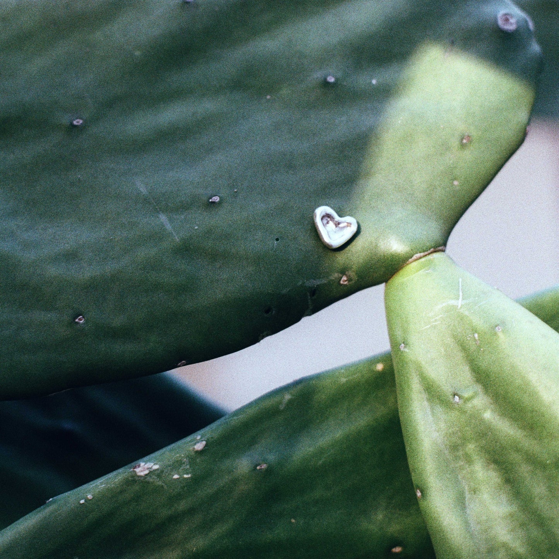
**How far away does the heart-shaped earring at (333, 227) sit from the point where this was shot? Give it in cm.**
Maybe 21.7cm.

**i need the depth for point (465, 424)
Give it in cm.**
Looks like 20.4cm.

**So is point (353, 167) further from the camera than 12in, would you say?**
no

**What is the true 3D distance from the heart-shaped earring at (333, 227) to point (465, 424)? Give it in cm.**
Best guess: 5.3cm.

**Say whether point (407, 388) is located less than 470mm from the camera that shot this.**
yes

